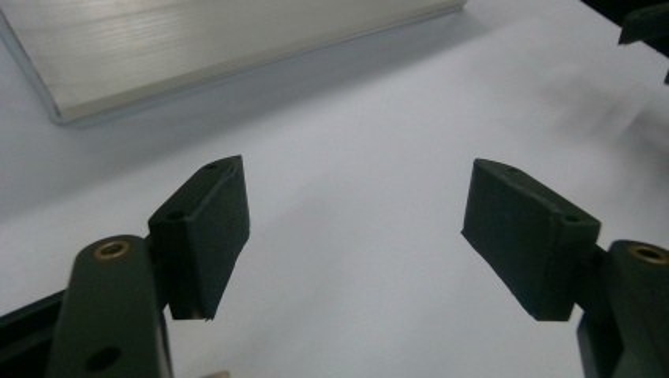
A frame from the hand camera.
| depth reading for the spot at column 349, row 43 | 297 mm. |
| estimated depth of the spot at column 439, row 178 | 240 mm. |
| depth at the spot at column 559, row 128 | 307 mm. |
